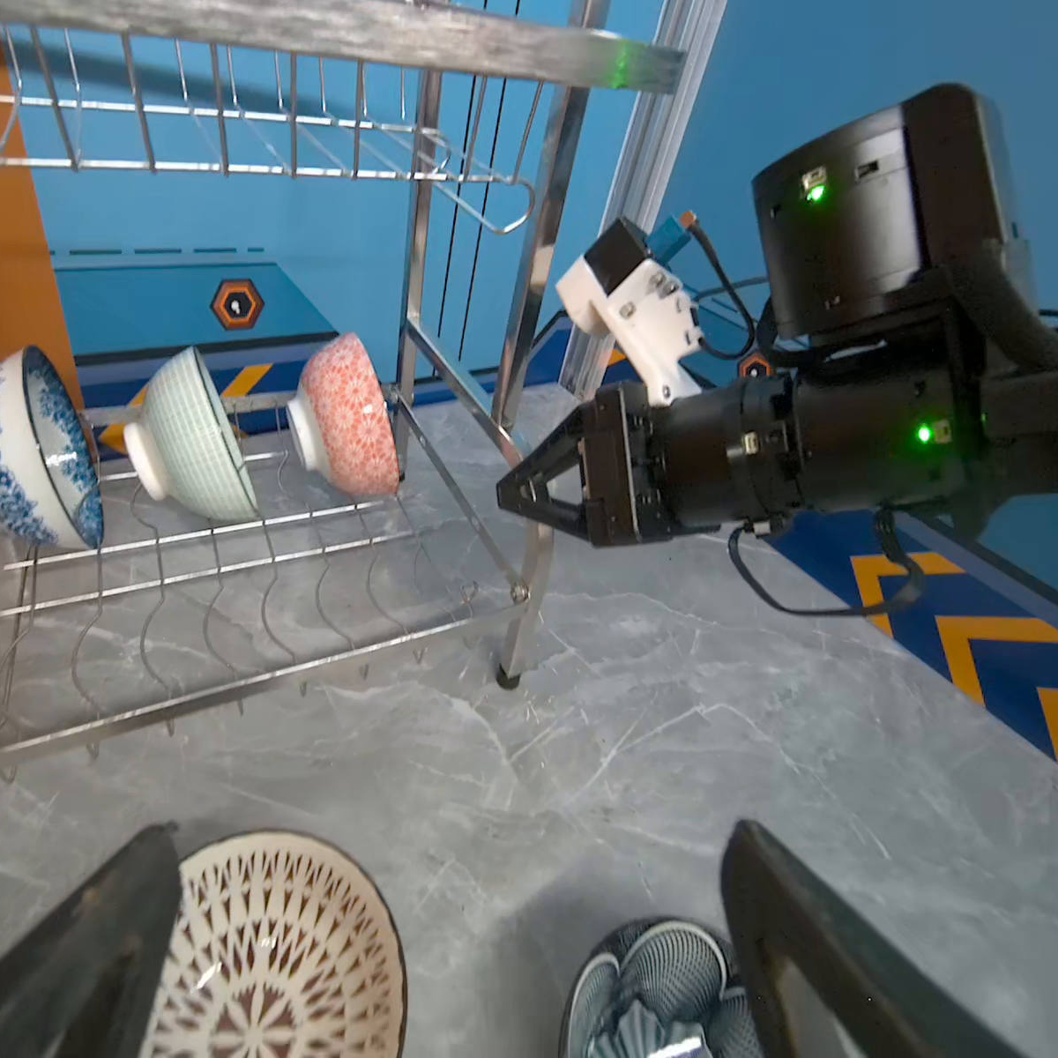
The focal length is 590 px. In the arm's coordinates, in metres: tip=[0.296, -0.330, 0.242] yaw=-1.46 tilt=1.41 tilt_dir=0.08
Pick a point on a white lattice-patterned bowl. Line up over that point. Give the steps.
White lattice-patterned bowl: at (282, 972)
Spot straight below the gripper: below the image
Gap right in the image ≈ -0.034 m
Gap up in the image ≈ 0.056 m
Image right, in the arm's axes = (cos(yaw), sin(yaw)) = (cos(-1.46), sin(-1.46)) = (0.111, -0.994)
Image up, in the arm's axes = (-sin(yaw), cos(yaw)) = (0.994, 0.111)
Move = gap right × image right + gap up × image up = -0.034 × (0.111, -0.994) + 0.056 × (0.994, 0.111) = (0.052, 0.040) m
Target = tip + move = (0.296, -0.330) + (0.052, 0.040) = (0.348, -0.290) m
Distance to move = √(0.052² + 0.040²) = 0.066 m
Lined up already (within 0.02 m)? 0.066 ≥ 0.02, so no
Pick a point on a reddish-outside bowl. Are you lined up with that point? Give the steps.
Reddish-outside bowl: at (341, 383)
Spot straight below the gripper: below the image
Gap right in the image ≈ -0.060 m
Gap up in the image ≈ 0.322 m
Image right, in the arm's axes = (cos(yaw), sin(yaw)) = (cos(-1.46), sin(-1.46)) = (0.111, -0.994)
Image up, in the arm's axes = (-sin(yaw), cos(yaw)) = (0.994, 0.111)
Move = gap right × image right + gap up × image up = -0.060 × (0.111, -0.994) + 0.322 × (0.994, 0.111) = (0.313, 0.095) m
Target = tip + move = (0.296, -0.330) + (0.313, 0.095) = (0.609, -0.235) m
Distance to move = √(0.313² + 0.095²) = 0.327 m
Lined up (within 0.02 m)? 0.327 ≥ 0.02, so no
